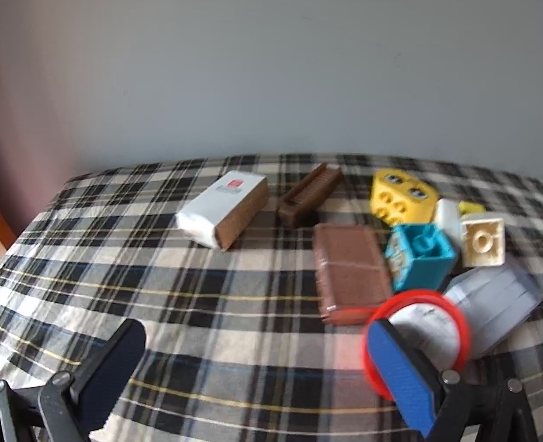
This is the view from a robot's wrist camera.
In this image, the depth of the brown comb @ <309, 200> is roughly 227mm.
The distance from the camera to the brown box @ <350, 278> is 150mm.
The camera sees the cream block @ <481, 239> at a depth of 137mm.
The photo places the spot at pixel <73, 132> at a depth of 338mm.
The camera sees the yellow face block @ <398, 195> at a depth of 196mm.
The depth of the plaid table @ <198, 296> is 169mm.
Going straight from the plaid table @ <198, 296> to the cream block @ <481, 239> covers 197mm.
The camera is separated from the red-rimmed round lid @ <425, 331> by 113mm.
